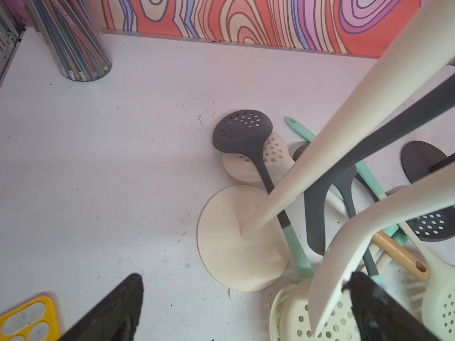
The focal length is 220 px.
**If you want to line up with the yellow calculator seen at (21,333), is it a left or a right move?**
Left, judging by the image.

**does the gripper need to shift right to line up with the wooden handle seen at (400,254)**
Yes.

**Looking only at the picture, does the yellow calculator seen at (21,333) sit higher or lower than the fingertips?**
In the picture, the yellow calculator seen at (21,333) appears lower than the fingertips.

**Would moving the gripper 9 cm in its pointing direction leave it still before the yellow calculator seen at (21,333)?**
No.

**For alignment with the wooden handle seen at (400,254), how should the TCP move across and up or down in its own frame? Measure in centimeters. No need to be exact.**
Shift 22 cm to the right and 17 cm down.

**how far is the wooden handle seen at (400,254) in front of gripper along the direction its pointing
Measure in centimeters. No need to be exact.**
Roughly 16 cm.

